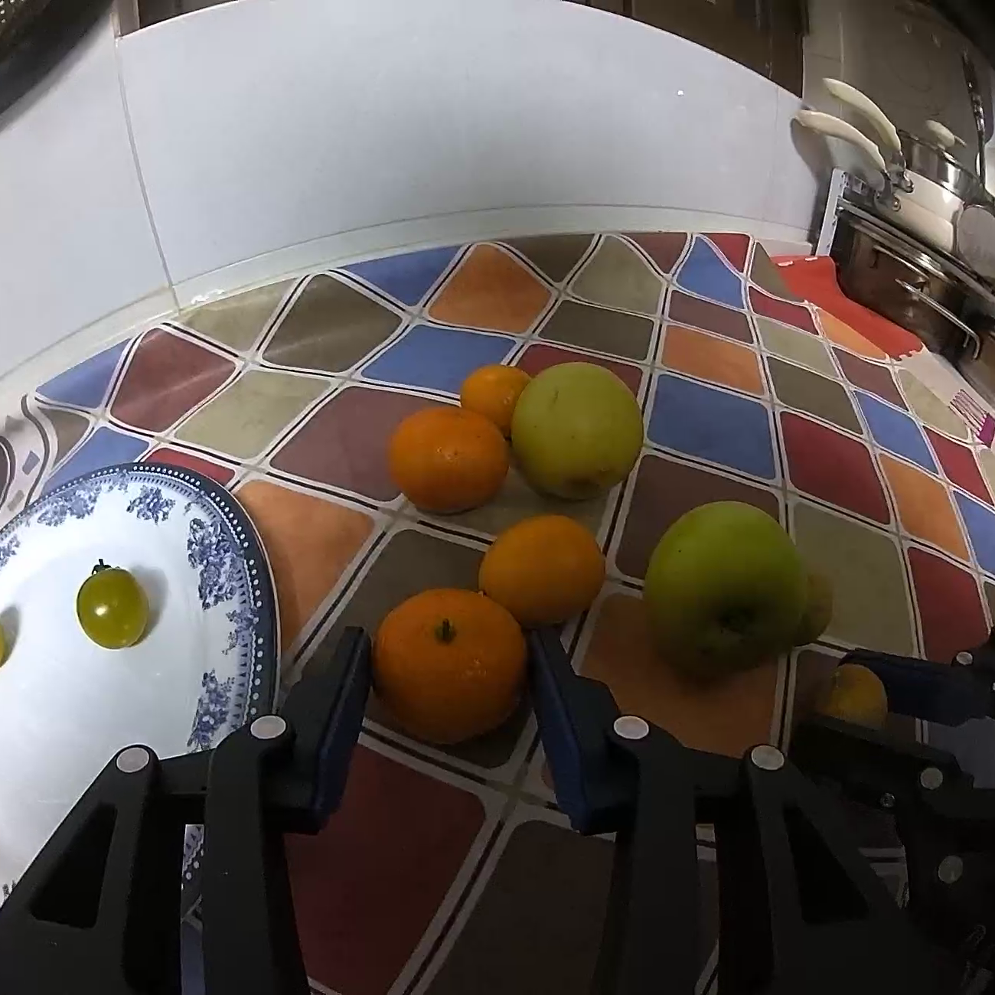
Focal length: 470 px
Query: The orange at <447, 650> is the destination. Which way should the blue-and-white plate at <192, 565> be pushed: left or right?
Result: right
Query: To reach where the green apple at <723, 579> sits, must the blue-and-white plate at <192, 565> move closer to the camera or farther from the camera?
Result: closer
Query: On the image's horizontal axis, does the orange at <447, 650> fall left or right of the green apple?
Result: left
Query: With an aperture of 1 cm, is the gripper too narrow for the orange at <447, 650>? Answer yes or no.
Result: Yes.
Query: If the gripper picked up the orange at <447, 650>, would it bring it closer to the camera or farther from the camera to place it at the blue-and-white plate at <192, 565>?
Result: farther
